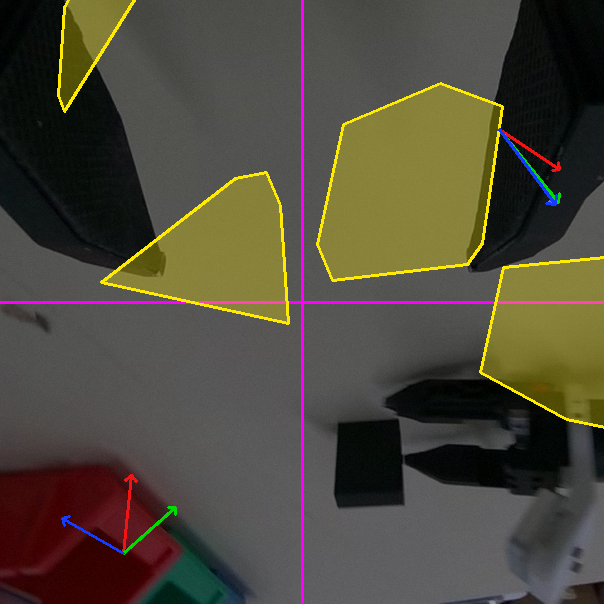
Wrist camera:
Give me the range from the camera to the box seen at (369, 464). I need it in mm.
~325 mm

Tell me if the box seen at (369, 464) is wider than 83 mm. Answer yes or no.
No

